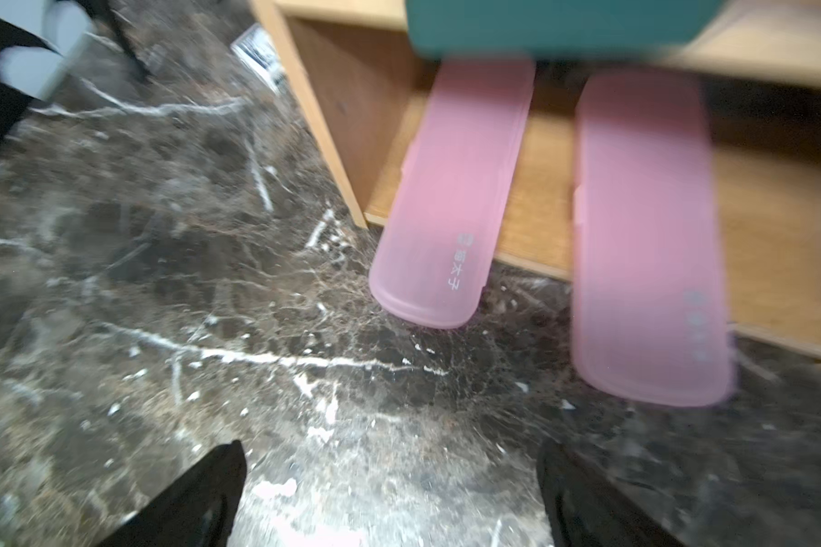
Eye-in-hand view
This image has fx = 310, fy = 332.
<question>Which direction and how far sideways to align the fingertips with the green case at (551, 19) (centimetres)?</question>
<answer>4.3cm right</answer>
<question>wrist cam says up or down from the tool axis for the green case?</question>
<answer>Up</answer>
<question>How far in front of the end effector tip, along its axis, is the green case (centimetres)?</question>
<answer>4.0cm</answer>
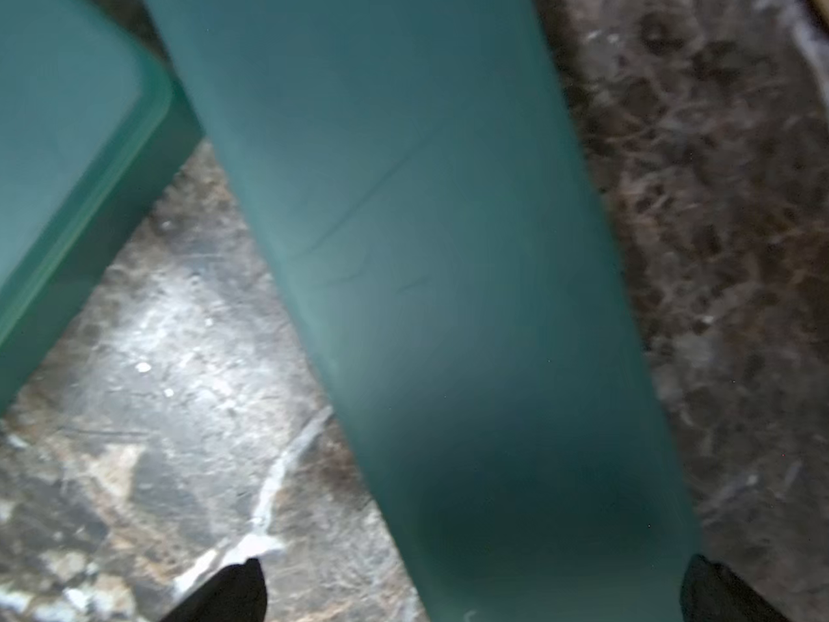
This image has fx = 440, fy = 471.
<question>Which direction and how far sideways to align the fingertips with the dark green case at (359, 51) (centimetres)?</question>
<answer>2.3cm left</answer>
<question>wrist cam says up or down from the tool axis for the dark green case at (359, 51)?</question>
<answer>Up</answer>
<question>How far in front of the end effector tip, along its axis, is the dark green case at (359, 51) (centimetres)?</question>
<answer>4.0cm</answer>
